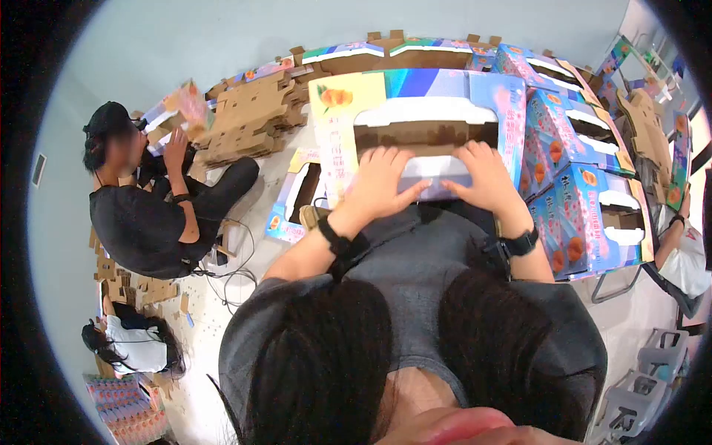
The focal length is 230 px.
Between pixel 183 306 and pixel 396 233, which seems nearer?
pixel 396 233

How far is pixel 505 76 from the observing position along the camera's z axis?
0.29 metres

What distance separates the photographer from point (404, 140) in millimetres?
447

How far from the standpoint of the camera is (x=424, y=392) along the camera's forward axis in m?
0.15

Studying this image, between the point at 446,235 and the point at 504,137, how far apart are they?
22.0cm

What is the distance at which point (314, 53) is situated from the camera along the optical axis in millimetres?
1032

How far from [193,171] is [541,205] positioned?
1810 millimetres

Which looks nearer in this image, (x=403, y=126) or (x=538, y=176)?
(x=403, y=126)

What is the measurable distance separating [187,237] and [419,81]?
0.76m

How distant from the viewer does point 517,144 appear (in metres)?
0.36

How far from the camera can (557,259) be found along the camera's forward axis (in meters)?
0.44

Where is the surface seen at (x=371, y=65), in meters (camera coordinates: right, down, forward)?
(-0.020, -0.936, 1.141)

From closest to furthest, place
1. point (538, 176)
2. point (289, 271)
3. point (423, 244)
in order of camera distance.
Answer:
1. point (289, 271)
2. point (423, 244)
3. point (538, 176)

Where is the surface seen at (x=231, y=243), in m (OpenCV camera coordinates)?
(-0.723, 0.119, 0.988)

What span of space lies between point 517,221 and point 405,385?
0.28 m

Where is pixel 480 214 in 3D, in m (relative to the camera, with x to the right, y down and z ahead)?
(0.207, -0.011, 0.411)

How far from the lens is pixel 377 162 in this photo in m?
0.37

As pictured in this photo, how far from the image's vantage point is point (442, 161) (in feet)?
1.32

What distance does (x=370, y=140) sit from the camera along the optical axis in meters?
0.46

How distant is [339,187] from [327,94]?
16.9 centimetres

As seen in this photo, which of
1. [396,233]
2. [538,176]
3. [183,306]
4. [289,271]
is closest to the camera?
[289,271]

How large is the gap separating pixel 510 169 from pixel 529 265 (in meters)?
0.20

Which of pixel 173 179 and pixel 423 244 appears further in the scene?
pixel 173 179
